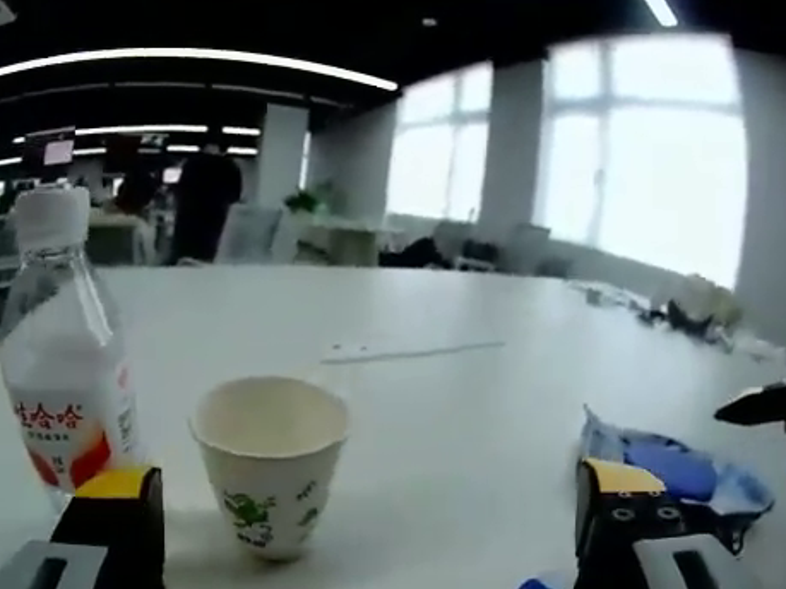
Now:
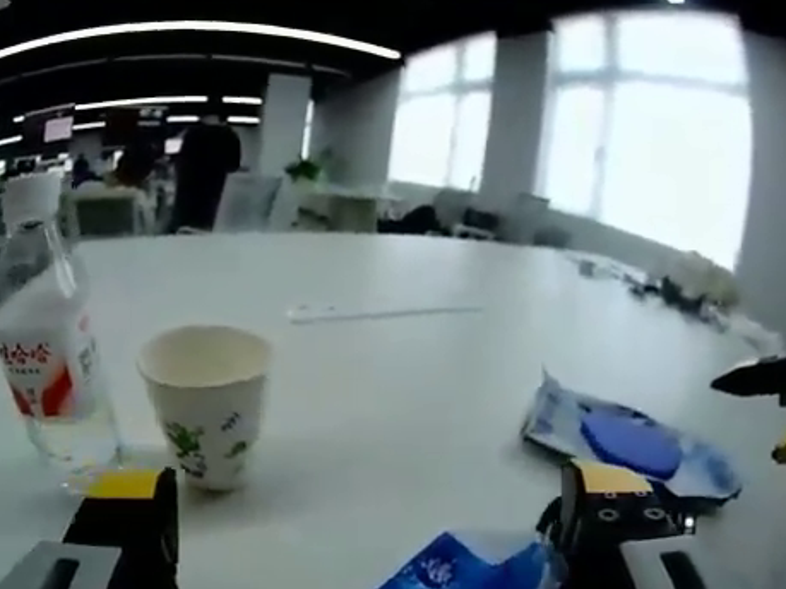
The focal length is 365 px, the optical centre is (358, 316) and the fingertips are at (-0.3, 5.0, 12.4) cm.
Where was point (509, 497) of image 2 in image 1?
[563, 535]
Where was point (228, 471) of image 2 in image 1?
[293, 539]
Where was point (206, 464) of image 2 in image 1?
[272, 535]
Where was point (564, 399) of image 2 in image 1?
[607, 435]
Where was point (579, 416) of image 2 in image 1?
[622, 450]
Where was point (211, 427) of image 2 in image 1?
[285, 497]
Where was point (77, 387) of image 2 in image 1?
[115, 456]
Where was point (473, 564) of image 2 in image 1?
out of view
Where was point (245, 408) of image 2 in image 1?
[321, 474]
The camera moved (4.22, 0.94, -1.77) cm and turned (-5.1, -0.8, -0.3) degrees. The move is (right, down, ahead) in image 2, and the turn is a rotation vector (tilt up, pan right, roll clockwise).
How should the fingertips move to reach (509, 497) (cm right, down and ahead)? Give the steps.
Match in image 1: (563, 535)
Lens distortion: too large to triangulate
Depth by eye ≈ 20.2 cm
Right of the camera ≈ 9.8 cm
Down from the camera ≈ 11.8 cm
Offset = (right, down, depth) - fingertips = (9.8, 11.8, 20.2) - (-0.3, 5.0, 12.4) = (10.1, 6.8, 7.8) cm
Would closing now pinch that exact spot? no
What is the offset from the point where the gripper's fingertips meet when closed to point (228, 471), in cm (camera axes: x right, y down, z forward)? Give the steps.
Match in image 1: (293, 539)
Lens distortion: too large to triangulate
Depth by eye ≈ 18.0 cm
Right of the camera ≈ -7.2 cm
Down from the camera ≈ 8.6 cm
Offset = (right, down, depth) - fingertips = (-7.2, 8.6, 18.0) - (-0.3, 5.0, 12.4) = (-6.9, 3.6, 5.6) cm
Would closing now pinch that exact spot? no
